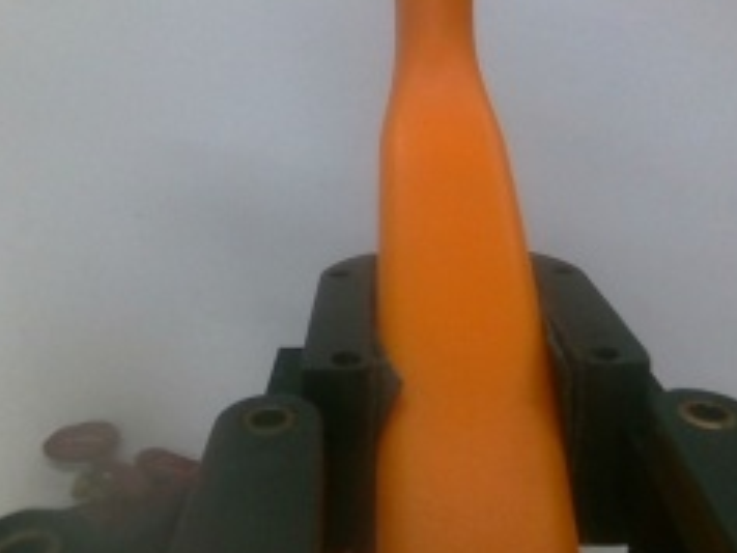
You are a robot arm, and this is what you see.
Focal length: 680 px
Operator: In the actual world, the surface at (241, 386) is how far from the surface at (707, 284)? Answer in a sentence.
Robot: The surface at (241, 386) and the surface at (707, 284) are 5.1 in apart.
Operator: Tell me how far into the scene the surface at (104, 48) sits, measured from the camera. Answer in a sentence.
Robot: The range from the camera to the surface at (104, 48) is 9.5 in.
Operator: I want to know how far the surface at (667, 315) is from the surface at (91, 324). Answer in a sentence.
Robot: The surface at (667, 315) and the surface at (91, 324) sit about 5.8 in from each other.
Operator: Please tell me the depth of the surface at (241, 386) as seen from the camera. Answer in a sentence.
Robot: From where the picture was taken, the surface at (241, 386) is about 6.2 in away.
Operator: In this image, which is closer: the surface at (474, 498) or the surface at (667, 315)? Answer in a sentence.
Robot: Comparing the surface at (474, 498) with the surface at (667, 315), the nearer to the camera is the surface at (474, 498).
Operator: What depth does the camera see the surface at (707, 284) at? Answer in a sentence.
Robot: Along the camera's viewing axis, the surface at (707, 284) is 7.3 in out.
